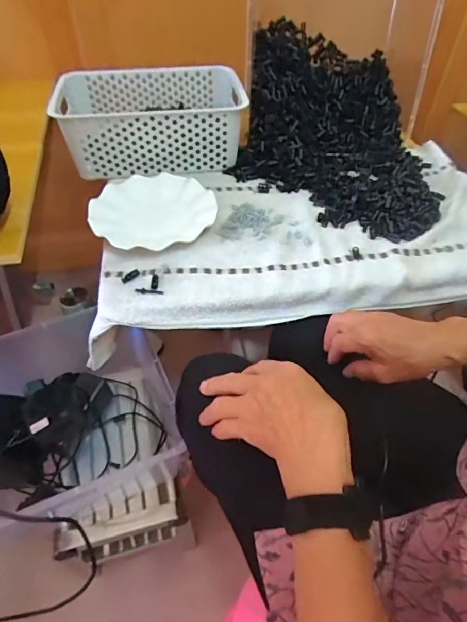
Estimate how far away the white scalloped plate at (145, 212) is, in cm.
61.0
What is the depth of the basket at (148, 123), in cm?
71.0
